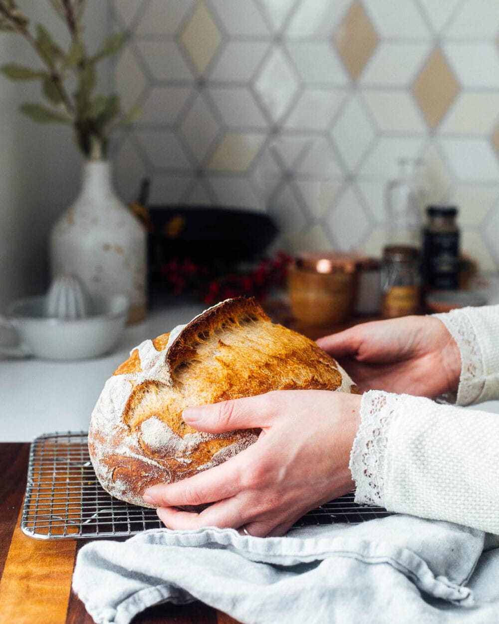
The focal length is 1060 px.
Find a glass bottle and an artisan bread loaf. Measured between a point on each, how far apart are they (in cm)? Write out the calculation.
Glass bottle: pixel (405, 203), depth ≈ 157.8 cm
Artisan bread loaf: pixel (193, 380), depth ≈ 86.4 cm
Offset across the image ≈ 35.1 cm
Depth offset = 157.8 - 86.4 = 71.4 cm
Straight-line distance = √(offset across the image² + depth offset²) = √(35.1² + 71.4²) = 79.6 cm
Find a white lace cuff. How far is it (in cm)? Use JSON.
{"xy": [371, 446], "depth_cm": 81.8}
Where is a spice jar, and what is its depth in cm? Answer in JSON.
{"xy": [441, 248], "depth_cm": 145.4}
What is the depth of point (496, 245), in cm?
160.5
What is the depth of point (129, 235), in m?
1.306
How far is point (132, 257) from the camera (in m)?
1.317
